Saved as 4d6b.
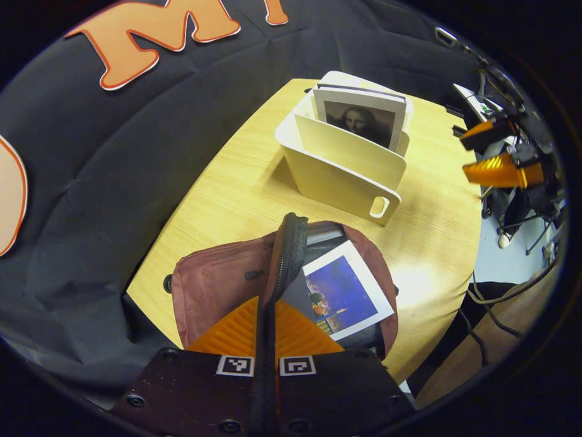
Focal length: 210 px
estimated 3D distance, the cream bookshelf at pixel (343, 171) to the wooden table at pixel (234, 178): 12.9 inches
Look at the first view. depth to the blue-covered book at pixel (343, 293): 12.1 inches
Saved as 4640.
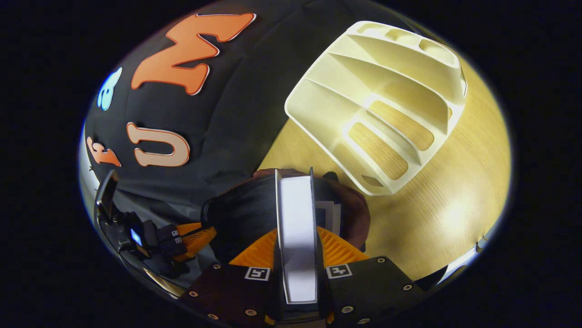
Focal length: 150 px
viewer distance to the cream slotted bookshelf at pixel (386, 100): 10.1 inches
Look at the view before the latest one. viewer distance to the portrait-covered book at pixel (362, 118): 12.4 inches
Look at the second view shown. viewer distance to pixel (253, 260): 3.1 inches
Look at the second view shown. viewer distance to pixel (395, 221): 8.5 inches
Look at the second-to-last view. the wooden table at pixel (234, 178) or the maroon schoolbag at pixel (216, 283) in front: the maroon schoolbag
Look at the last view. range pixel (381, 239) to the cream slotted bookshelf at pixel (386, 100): 14.1 inches
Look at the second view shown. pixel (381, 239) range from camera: 9.0 inches
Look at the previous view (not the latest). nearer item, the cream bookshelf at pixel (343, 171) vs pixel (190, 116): the cream bookshelf at pixel (343, 171)
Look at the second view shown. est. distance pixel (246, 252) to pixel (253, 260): 0.5 inches
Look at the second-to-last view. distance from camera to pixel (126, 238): 13.7 inches
